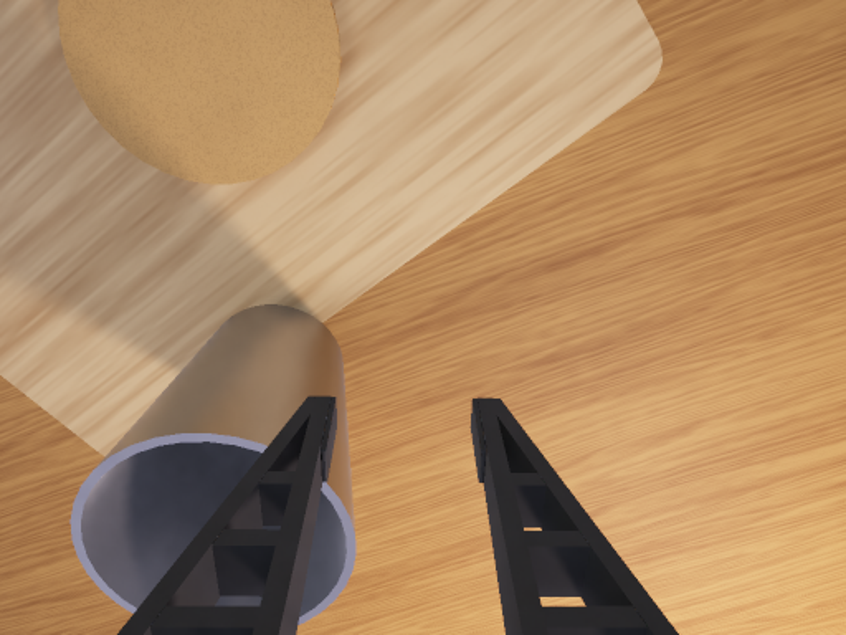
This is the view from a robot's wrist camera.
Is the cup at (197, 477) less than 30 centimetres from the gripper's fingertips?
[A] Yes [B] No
[A] Yes
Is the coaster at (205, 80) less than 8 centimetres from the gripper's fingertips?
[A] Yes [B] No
[B] No
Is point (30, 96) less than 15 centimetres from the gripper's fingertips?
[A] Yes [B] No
[B] No
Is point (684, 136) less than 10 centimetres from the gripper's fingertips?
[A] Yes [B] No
[B] No
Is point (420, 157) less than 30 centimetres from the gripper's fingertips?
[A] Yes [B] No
[A] Yes
